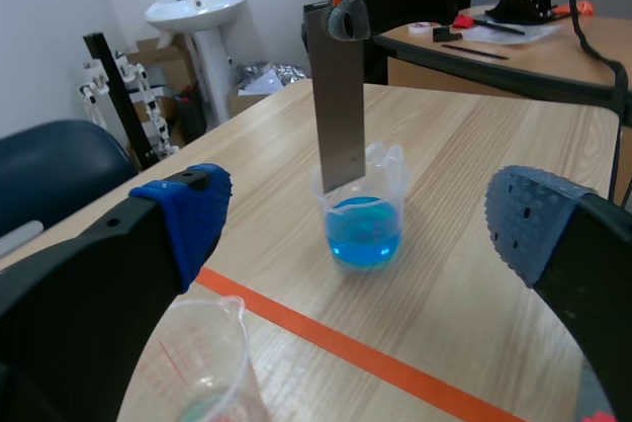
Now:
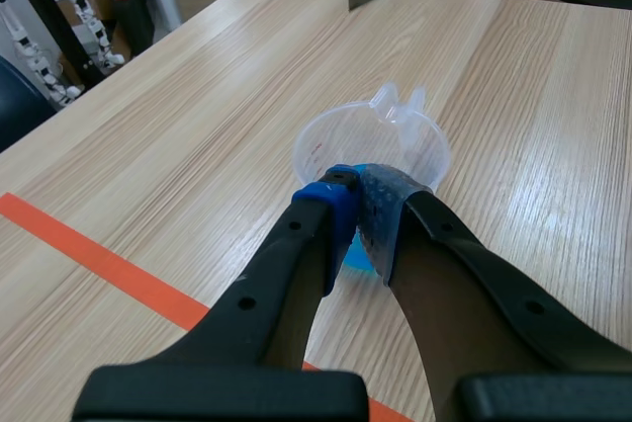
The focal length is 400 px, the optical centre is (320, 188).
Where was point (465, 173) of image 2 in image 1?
[437, 210]
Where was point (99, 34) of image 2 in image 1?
[162, 129]
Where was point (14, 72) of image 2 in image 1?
[117, 144]
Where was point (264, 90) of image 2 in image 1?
[295, 157]
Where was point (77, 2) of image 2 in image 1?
[148, 104]
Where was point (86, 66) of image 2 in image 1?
[148, 154]
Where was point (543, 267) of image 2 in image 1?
[485, 267]
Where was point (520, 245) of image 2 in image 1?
[470, 253]
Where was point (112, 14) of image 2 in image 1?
[174, 114]
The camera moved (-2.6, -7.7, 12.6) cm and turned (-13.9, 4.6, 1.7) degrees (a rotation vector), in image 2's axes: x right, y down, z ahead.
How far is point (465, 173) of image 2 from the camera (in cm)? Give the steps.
Match in image 1: (437, 210)
Lens distortion: small
Corrected for the turn = (437, 210) rotated by (13.9, -4.6, -1.7) degrees = (404, 110)
Disparity in y = 110 − 173 = -63 px
Pixels from centre = 110 − 188 = -78 px
Depth = (focal length × move down − pixels from centre × move ahead) ÷ disparity = (400 × (-7.7) − (-78) × 12.6) ÷ (-63) = (-3080 − (-982.8)) ÷ (-63) = -2097.2 ÷ (-63) = 33.3 cm
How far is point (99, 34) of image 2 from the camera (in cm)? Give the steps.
Match in image 1: (162, 129)
Lens distortion: small
Corrected for the turn = (162, 129) rotated by (13.9, -4.6, -1.7) degrees = (107, 25)
Disparity in y = 25 − 34 = -9 px, too small to triangulate
Estimated depth ≈ 174.9 cm
